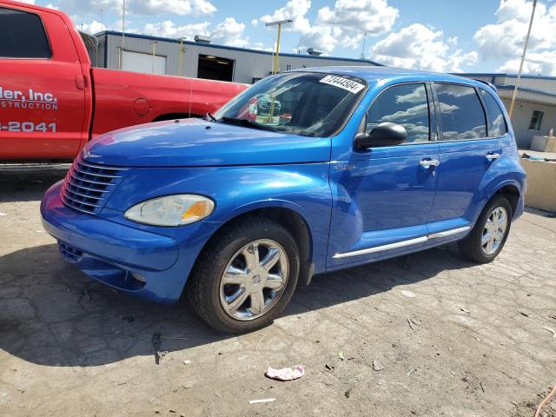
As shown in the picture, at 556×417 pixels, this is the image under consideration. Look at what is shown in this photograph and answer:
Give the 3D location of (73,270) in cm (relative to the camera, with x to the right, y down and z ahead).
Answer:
(-163, 50, 371)

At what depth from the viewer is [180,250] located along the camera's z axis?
8.50 feet

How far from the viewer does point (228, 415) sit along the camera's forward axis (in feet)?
7.55

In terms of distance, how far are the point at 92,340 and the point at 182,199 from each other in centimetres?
104

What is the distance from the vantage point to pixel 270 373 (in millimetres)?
2662

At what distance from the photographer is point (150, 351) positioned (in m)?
2.77

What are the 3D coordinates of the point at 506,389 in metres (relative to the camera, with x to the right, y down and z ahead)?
(1.38, 1.09, 2.81)

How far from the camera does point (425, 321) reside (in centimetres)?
358

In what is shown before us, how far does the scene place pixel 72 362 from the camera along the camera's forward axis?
2.58 meters

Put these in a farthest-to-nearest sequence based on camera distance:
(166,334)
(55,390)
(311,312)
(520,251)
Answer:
(520,251)
(311,312)
(166,334)
(55,390)

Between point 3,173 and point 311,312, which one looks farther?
point 3,173

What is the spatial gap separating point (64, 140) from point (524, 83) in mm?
37293

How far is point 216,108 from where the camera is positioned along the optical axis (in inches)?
250

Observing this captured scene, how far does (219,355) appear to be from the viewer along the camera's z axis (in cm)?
280

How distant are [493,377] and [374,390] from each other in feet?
2.82

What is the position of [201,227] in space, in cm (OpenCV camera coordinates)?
(-43, 11, 262)

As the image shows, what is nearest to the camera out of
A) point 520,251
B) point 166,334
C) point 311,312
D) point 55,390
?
point 55,390

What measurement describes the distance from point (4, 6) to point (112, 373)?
4.52m

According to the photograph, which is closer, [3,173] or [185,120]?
[185,120]

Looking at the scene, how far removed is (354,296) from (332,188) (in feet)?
3.67

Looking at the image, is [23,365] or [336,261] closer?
[23,365]

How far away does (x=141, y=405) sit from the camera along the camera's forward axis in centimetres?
231

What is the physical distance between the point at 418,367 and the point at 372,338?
39 cm
